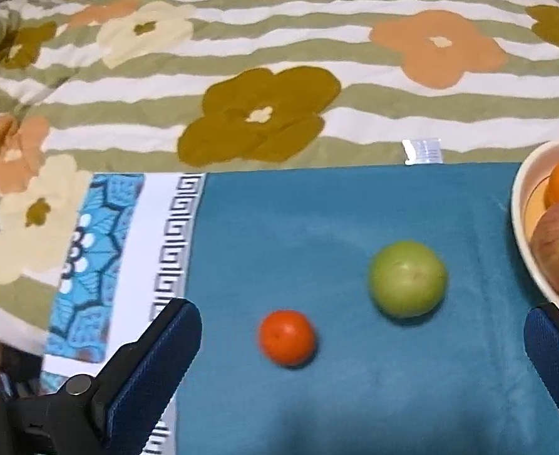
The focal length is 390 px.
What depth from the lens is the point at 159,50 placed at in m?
0.794

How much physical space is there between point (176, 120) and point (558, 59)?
2.657 feet

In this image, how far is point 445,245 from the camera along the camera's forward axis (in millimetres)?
277

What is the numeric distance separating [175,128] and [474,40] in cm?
64.3

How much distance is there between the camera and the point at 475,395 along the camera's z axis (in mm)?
216

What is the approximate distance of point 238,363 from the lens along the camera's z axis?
0.846ft

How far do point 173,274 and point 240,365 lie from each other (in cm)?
9.1

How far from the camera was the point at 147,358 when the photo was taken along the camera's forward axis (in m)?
0.085

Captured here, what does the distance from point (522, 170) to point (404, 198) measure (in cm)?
10.2

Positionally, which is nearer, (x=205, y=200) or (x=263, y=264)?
(x=263, y=264)

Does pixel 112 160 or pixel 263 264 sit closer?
pixel 263 264

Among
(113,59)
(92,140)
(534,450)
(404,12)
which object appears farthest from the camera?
(113,59)

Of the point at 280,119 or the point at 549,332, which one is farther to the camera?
the point at 280,119

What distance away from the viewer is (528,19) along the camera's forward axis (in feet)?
2.324

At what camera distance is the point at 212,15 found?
2.799ft

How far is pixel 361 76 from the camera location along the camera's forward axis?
65.3 centimetres

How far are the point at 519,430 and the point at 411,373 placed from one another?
0.288ft

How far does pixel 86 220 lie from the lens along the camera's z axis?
0.340m

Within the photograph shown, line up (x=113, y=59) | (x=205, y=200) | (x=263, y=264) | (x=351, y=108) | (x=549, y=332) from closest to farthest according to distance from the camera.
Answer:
(x=549, y=332)
(x=263, y=264)
(x=205, y=200)
(x=351, y=108)
(x=113, y=59)

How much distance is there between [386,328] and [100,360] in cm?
22.0

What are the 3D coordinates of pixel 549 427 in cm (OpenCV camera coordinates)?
(17.3, 14.5, 19.0)

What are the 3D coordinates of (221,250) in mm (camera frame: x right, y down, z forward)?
(-46, 18, 306)

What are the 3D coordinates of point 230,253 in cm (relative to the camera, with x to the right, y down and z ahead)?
(-3.9, 2.0, 30.3)
